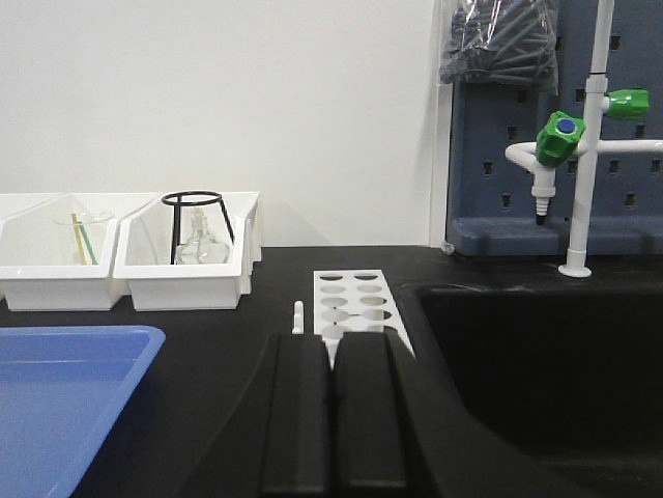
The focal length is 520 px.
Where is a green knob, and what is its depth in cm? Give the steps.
Position in the image: (560, 135)
Edges: (546, 165), (569, 116)
Span in the image = sqrt((569 - 546)**2 + (165 - 116)**2) = 54 px
Actual span ~ 5.3 cm
Distance = focal length * actual span / span in the image = 520 * 5.3 / 54 = 51.0 cm
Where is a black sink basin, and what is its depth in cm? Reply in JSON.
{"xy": [557, 370], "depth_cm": 73.2}
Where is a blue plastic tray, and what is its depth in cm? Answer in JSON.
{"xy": [69, 379], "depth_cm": 50.1}
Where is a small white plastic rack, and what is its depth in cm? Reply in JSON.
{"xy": [353, 300], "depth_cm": 44.2}
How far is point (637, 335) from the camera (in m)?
0.718
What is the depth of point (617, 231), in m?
0.810
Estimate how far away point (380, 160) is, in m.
0.870
